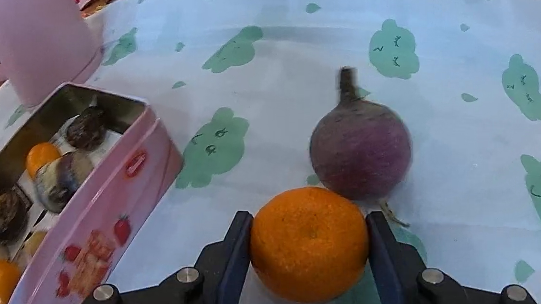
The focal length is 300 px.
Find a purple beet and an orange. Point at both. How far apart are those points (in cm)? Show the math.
Purple beet: at (360, 147), depth ~ 12.3 cm
Orange: at (310, 244), depth ~ 9.6 cm
Gap across the image ~ 3.9 cm
Depth gap = 12.3 - 9.6 = 2.7 cm
Distance = sqrt(gap across the image**2 + depth gap**2) = sqrt(3.9**2 + 2.7**2) = 4.7 cm
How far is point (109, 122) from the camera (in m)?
0.198
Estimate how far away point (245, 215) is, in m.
0.113
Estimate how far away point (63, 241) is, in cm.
9.8
